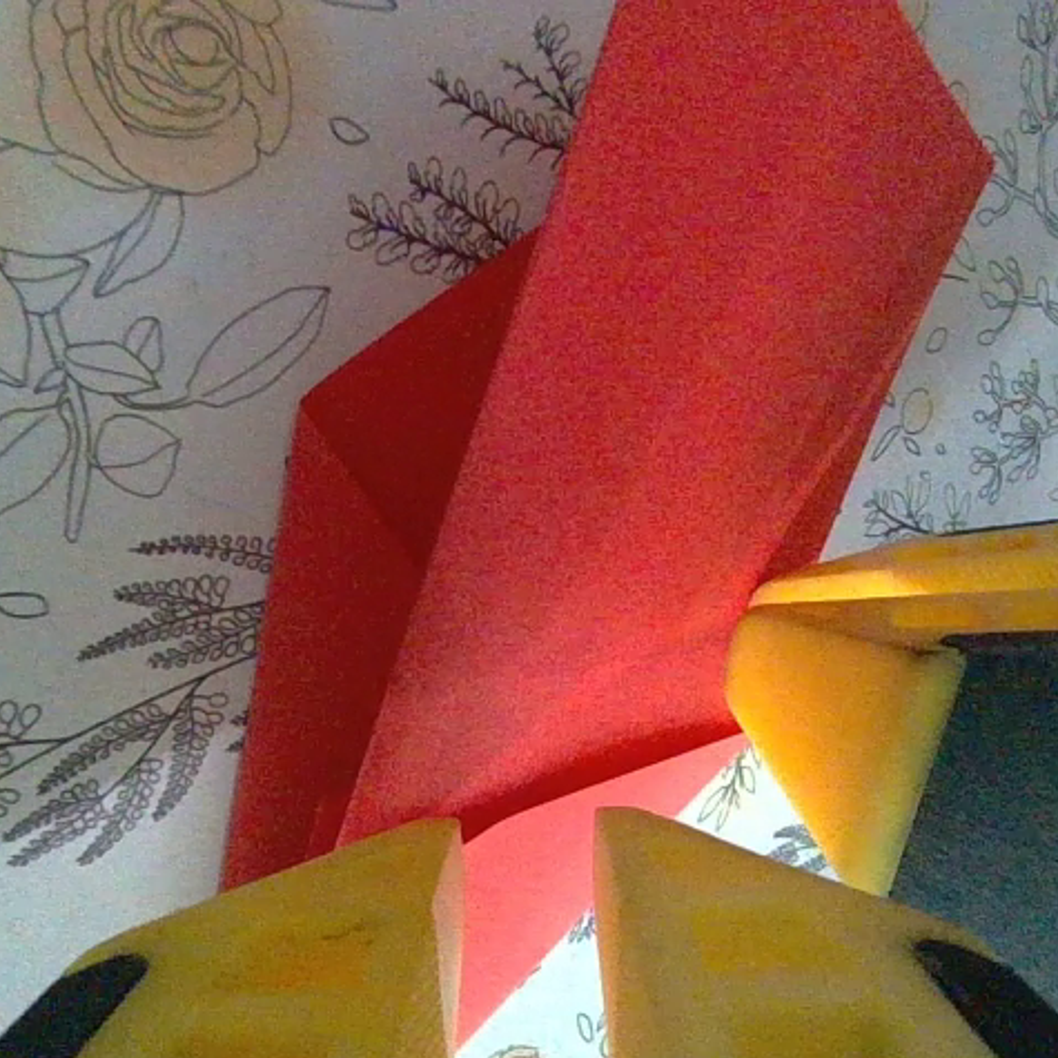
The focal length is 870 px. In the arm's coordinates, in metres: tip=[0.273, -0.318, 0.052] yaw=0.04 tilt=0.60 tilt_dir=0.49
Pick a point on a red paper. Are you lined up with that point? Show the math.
Red paper: at (502, 611)
Where the gripper would land, going straight down: (444, 779)
Offset right in the image: about 0.009 m
Offset up in the image: about 0.021 m
Image right, in the arm's axes = (cos(yaw), sin(yaw)) = (cos(0.04), sin(0.04)) = (0.999, 0.040)
Image up, in the arm's axes = (-sin(yaw), cos(yaw)) = (-0.040, 0.999)
Move = offset right * image right + offset up * image up = 0.009 * (0.999, 0.040) + 0.021 * (-0.040, 0.999) = (0.008, 0.021) m
Goal = tip + move = (0.273, -0.318) + (0.008, 0.021) = (0.281, -0.297) m
Distance to move = sqrt(0.008^2 + 0.021^2) = 0.022 m
Lined up (within 0.02 m)? 0.022 >= 0.02, so no
